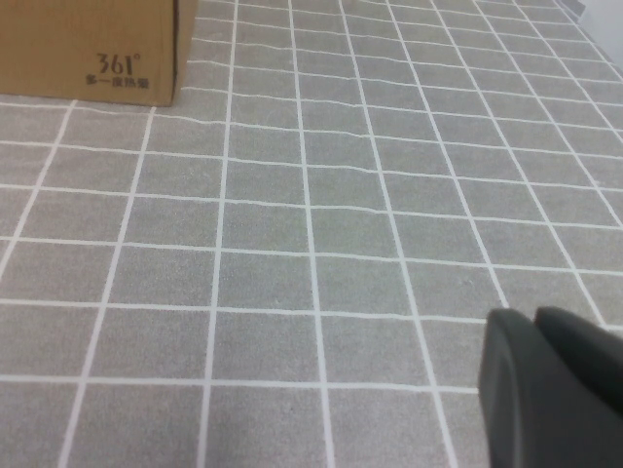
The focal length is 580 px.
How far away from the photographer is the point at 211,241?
0.362m

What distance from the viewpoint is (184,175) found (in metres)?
0.405

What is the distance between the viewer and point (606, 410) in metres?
0.072

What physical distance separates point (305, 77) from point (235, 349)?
31.3 cm

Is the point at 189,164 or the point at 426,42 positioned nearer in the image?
the point at 189,164

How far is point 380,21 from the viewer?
26.00 inches

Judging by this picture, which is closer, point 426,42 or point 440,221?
point 440,221

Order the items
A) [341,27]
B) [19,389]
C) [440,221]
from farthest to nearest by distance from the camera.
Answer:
[341,27] > [440,221] > [19,389]

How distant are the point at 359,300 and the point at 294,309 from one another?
0.132 feet

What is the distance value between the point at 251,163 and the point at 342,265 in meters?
0.114

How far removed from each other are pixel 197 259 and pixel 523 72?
1.435 ft

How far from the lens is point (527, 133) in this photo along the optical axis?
0.521m

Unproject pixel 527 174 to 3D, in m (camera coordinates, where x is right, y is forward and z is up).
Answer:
(0.179, 0.472, 0.054)

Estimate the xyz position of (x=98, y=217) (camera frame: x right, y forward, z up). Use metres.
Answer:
(-0.126, 0.362, 0.014)

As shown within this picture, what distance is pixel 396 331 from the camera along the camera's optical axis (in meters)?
0.331

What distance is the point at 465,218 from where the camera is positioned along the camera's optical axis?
417mm

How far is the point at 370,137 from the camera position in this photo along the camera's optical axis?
0.478 metres

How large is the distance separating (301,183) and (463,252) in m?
0.122

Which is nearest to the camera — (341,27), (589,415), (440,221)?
(589,415)

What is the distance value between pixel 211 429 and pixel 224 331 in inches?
2.21

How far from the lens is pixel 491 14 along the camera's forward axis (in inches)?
28.71

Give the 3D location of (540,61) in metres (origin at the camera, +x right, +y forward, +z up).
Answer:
(0.258, 0.644, 0.195)
